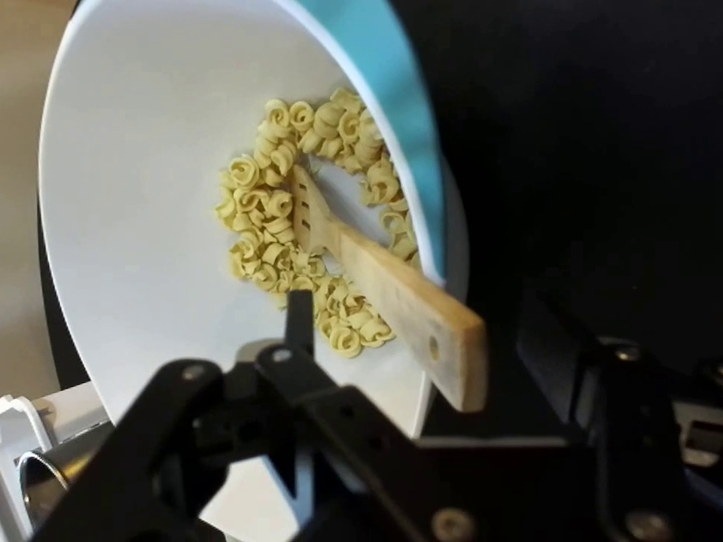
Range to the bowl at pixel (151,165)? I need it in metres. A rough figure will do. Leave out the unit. 0.36
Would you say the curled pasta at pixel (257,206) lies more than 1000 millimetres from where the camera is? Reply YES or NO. NO
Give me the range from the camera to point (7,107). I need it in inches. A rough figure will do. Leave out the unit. 37
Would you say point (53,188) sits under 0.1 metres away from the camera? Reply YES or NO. NO
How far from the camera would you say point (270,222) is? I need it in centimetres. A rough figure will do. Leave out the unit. 42
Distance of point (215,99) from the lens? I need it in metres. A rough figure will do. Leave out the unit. 0.36
